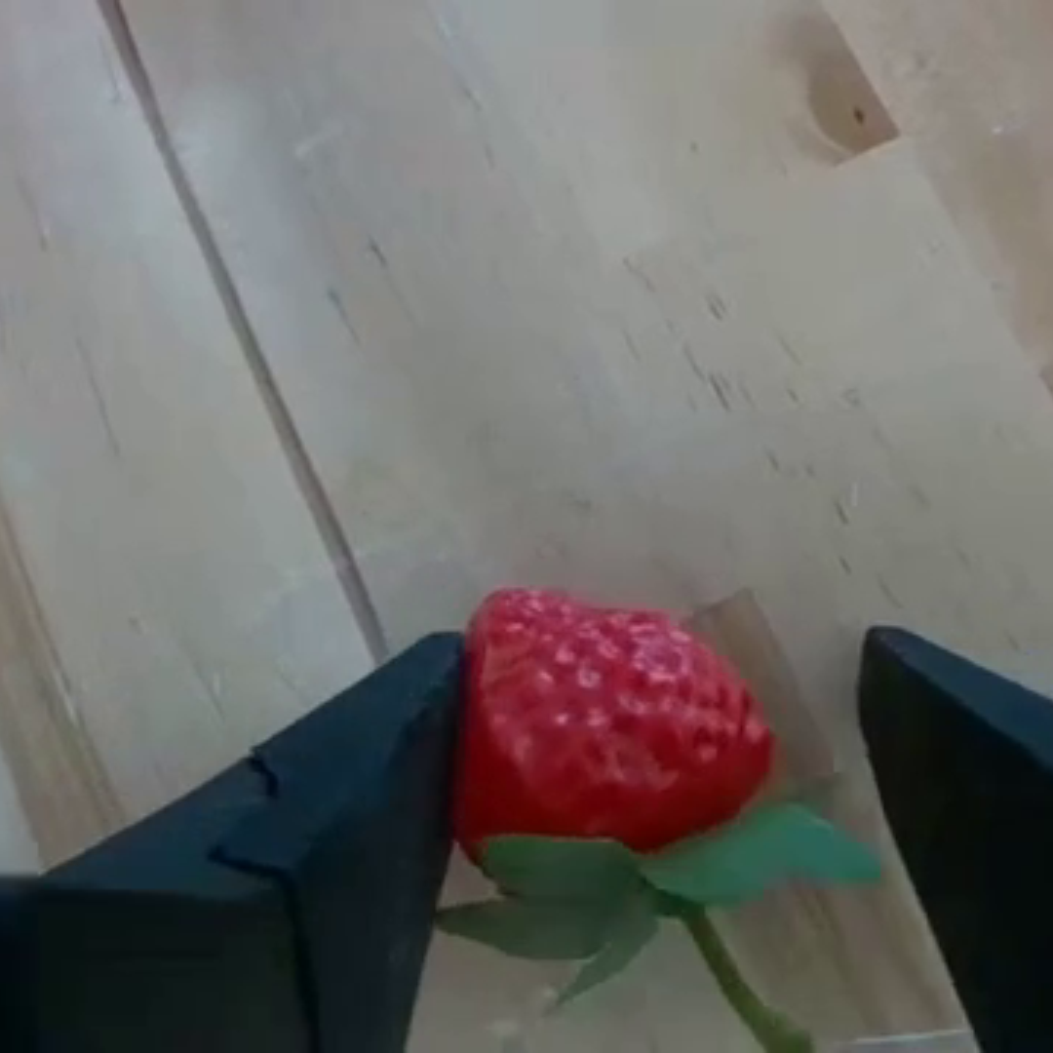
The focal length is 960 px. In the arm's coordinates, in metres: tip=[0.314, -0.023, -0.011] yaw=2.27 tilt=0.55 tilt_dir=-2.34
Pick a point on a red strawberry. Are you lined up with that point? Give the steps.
Red strawberry: pixel (601, 718)
Where the gripper would land: (686, 685)
Offset right in the image ≈ -0.008 m
Offset up in the image ≈ -0.004 m
Image right, in the arm's axes = (cos(yaw), sin(yaw)) = (cos(2.27), sin(2.27)) = (-0.644, 0.765)
Image up, in the arm's axes = (-sin(yaw), cos(yaw)) = (-0.765, -0.644)
Move = offset right * image right + offset up * image up = -0.008 * (-0.644, 0.765) + (-0.004) * (-0.765, -0.644) = (0.008, -0.004) m
Target = tip + move = (0.314, -0.023) + (0.008, -0.004) = (0.322, -0.027) m
Distance to move = sqrt(0.008^2 + (-0.004)^2) = 0.009 m
Lined up (within 0.02 m)? 0.009 < 0.02, so yes
